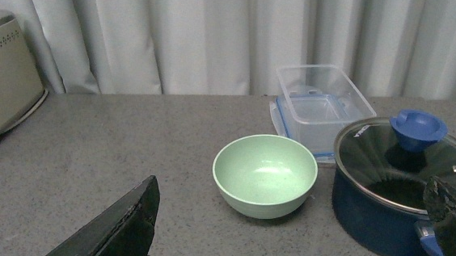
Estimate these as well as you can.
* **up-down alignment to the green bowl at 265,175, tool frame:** down: 9.7 in
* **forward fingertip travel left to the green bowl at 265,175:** 11.2 in
